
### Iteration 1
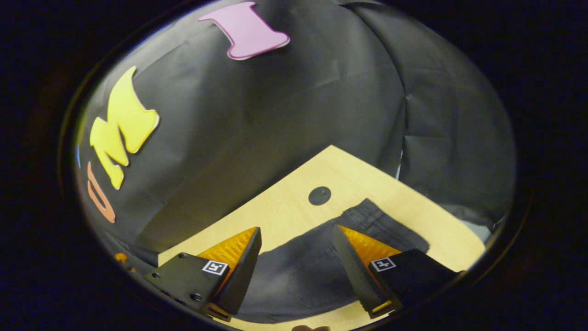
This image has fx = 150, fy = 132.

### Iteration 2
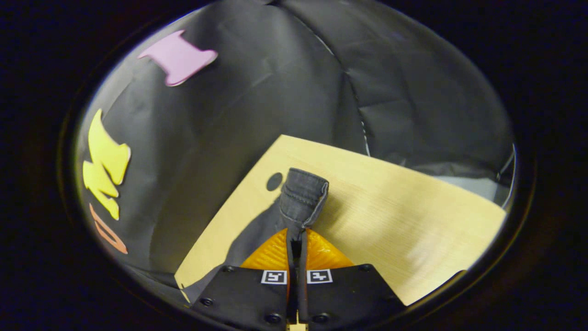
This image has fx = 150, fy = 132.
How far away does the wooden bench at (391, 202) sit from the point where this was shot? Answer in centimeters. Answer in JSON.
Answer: {"answer_cm": 16.5}
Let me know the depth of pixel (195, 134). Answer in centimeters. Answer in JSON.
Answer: {"answer_cm": 33.7}
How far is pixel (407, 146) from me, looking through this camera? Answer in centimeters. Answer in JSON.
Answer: {"answer_cm": 65.8}
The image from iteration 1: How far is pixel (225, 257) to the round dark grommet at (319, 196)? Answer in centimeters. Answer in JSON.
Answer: {"answer_cm": 27.3}
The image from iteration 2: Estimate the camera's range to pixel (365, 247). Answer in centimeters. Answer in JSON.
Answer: {"answer_cm": 14.8}
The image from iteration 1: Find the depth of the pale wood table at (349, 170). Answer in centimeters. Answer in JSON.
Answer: {"answer_cm": 34.9}
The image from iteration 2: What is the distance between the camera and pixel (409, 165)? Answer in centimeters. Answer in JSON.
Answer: {"answer_cm": 74.1}
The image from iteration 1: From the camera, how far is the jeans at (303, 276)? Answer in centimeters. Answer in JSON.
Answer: {"answer_cm": 18.6}
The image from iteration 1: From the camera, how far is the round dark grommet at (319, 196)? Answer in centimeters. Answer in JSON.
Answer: {"answer_cm": 33.0}
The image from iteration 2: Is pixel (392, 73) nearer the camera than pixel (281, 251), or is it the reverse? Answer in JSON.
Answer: {"answer": "pixel (281, 251)"}
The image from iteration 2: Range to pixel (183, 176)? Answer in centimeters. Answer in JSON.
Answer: {"answer_cm": 34.6}
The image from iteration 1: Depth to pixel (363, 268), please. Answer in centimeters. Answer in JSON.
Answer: {"answer_cm": 6.5}
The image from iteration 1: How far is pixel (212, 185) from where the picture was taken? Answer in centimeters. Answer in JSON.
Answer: {"answer_cm": 35.7}
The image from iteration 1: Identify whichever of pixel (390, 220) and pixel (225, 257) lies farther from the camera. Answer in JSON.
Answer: {"answer": "pixel (390, 220)"}
